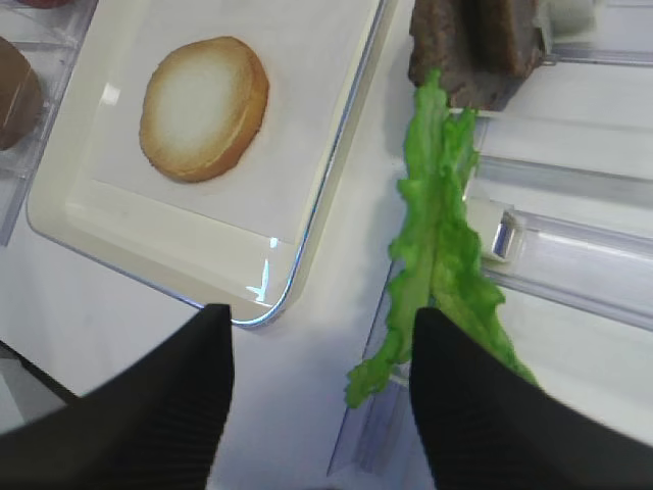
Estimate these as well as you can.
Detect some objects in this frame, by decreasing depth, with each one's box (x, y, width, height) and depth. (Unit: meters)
1. clear plastic container: [0, 0, 97, 245], 0.459 m
2. brown round object: [0, 37, 43, 113], 0.415 m
3. bread bun: [140, 37, 128, 145], 0.316 m
4. white paper sheet: [92, 0, 287, 243], 0.306 m
5. white tray: [28, 0, 358, 326], 0.299 m
6. clear plastic container: [330, 0, 323, 490], 0.224 m
7. green lettuce leaf: [347, 70, 188, 337], 0.153 m

